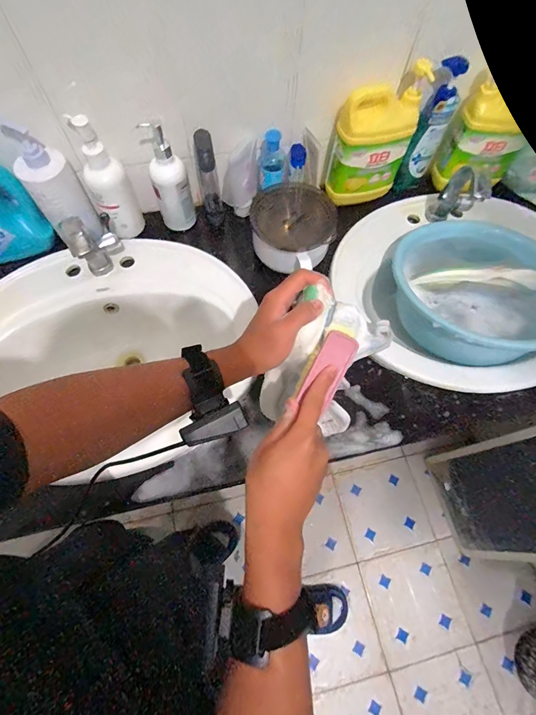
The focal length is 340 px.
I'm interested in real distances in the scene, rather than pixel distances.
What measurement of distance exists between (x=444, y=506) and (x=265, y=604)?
116.4cm

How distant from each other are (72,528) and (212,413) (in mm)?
299

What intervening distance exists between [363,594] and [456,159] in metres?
1.257

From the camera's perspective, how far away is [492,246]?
66.8 cm

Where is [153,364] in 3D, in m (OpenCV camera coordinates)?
(-0.114, 0.007, 0.342)

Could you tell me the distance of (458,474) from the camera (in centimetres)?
117.1

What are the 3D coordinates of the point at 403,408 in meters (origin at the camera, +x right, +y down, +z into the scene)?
(0.231, 0.088, 0.582)

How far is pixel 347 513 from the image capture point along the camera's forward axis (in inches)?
48.51

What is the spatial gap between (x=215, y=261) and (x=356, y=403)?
1.226 ft

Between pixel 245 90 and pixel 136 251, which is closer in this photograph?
pixel 245 90

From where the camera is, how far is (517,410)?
2.903ft

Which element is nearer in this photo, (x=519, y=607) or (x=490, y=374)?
(x=490, y=374)

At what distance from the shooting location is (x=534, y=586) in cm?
100.8

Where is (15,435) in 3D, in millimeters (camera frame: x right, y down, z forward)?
(-215, 67, 291)

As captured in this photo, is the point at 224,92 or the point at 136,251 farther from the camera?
the point at 136,251

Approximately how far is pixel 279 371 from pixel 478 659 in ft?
4.133

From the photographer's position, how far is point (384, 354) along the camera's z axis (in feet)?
2.015

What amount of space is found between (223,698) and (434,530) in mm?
1113

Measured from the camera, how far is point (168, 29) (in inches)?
19.86

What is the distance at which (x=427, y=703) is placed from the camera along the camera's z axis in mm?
1030

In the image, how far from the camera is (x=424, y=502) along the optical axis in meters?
1.210
